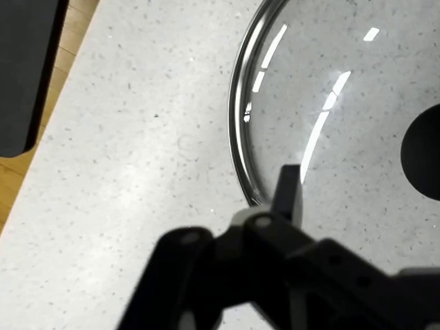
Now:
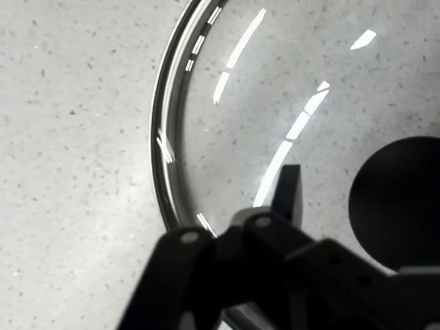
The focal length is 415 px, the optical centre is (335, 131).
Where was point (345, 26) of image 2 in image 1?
[372, 25]
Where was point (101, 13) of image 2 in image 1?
[175, 33]
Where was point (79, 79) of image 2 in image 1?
[161, 88]
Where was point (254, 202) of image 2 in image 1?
[311, 171]
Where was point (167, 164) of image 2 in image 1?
[241, 148]
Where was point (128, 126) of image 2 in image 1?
[203, 121]
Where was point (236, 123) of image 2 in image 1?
[292, 110]
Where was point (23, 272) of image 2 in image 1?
[122, 252]
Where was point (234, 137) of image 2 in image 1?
[290, 121]
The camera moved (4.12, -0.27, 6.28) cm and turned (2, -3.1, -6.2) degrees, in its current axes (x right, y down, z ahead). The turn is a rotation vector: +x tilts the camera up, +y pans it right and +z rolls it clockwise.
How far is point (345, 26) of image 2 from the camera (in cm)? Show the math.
In image 1: (372, 25)
Lens distortion: small
Corrected for the turn = (372, 25) rotated by (-2, 3.1, 6.2) degrees = (405, 45)
Parallax in x = 405 - 345 = 60 px
Pixels from centre = 405 - 335 = 70 px
Depth = (focal length * move right - pixels from centre * move ahead) / parallax = (415 * 4.12 - 70 * 6.28) / 60 = (1709.8 - 439.6) / 60 = 1270.2 / 60 = 21.2 cm
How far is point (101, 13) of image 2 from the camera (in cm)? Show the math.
In image 1: (175, 33)
Lens distortion: small
Corrected for the turn = (175, 33) rotated by (-2, 3.1, 6.2) degrees = (212, 35)
Parallax in x = 212 - 101 = 111 px
Pixels from centre = 212 - 335 = -123 px
Depth = (focal length * move right - pixels from centre * move ahead) / parallax = (415 * 4.12 - (-123) * 6.28) / 111 = (1709.8 - (-772.44)) / 111 = 2482.24 / 111 = 22.4 cm
